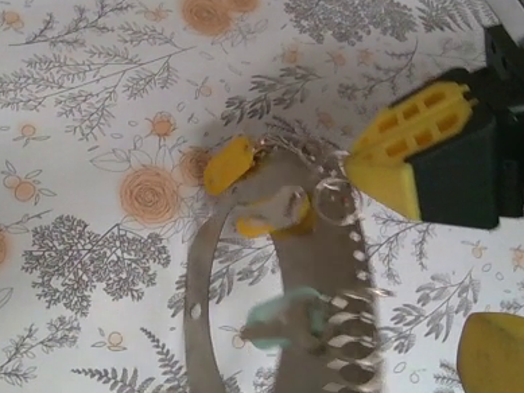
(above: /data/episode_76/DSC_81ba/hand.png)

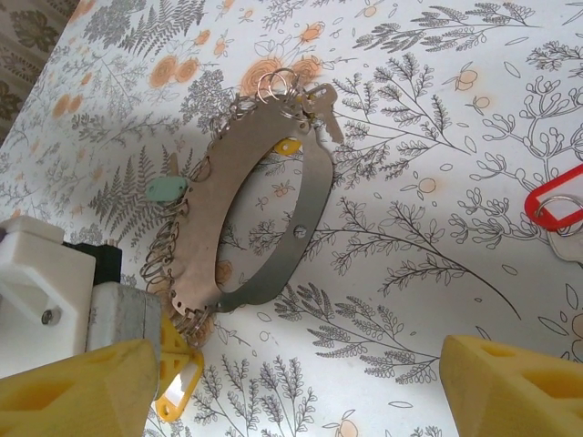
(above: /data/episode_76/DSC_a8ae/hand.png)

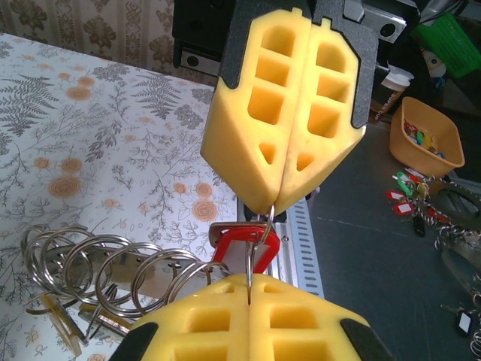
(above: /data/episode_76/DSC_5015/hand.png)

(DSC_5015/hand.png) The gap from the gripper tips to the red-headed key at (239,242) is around 2 centimetres.
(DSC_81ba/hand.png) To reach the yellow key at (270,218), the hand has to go right.
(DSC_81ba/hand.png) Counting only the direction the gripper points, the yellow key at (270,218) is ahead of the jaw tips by 16 centimetres.
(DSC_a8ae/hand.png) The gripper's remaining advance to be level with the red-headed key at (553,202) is 8 centimetres.
